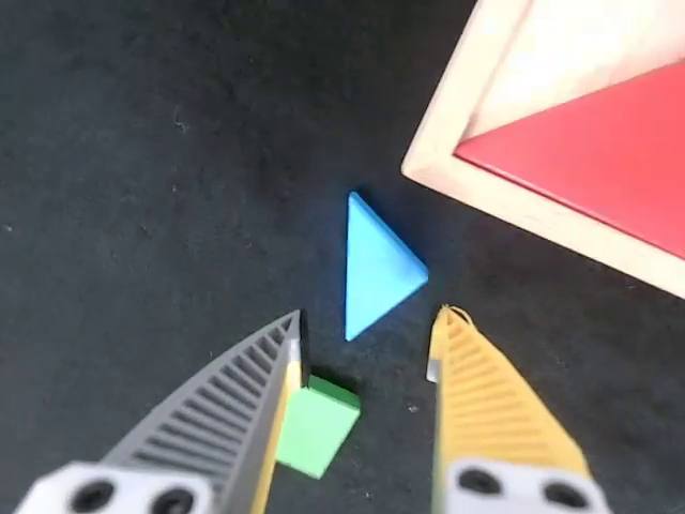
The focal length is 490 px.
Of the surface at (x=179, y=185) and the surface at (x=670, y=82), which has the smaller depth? Should be the surface at (x=670, y=82).
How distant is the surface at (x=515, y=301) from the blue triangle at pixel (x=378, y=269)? 4.3 centimetres
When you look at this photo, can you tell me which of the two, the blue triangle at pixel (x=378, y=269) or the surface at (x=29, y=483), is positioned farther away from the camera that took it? It's the surface at (x=29, y=483).
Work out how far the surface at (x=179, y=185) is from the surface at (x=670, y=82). About 13.4 centimetres, straight-line.
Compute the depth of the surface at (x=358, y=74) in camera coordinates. Roughly 13.0 centimetres.
